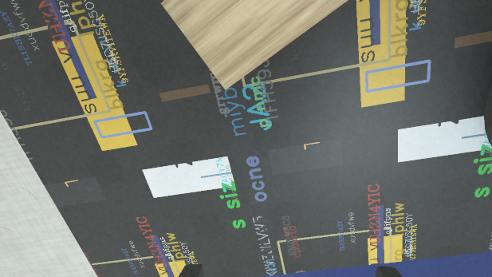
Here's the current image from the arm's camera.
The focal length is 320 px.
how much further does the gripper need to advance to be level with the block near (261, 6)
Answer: Approximately 37 mm
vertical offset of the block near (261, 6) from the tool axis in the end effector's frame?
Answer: 87 mm up
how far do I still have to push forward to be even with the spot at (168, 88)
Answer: Approximately 91 mm
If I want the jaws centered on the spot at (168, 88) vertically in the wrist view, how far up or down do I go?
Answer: 47 mm up
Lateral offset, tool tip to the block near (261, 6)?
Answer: 10 mm left
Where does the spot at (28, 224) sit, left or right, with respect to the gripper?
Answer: Left
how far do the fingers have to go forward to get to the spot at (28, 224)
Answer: Approximately 96 mm
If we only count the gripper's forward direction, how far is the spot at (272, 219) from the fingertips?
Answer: Approximately 89 mm
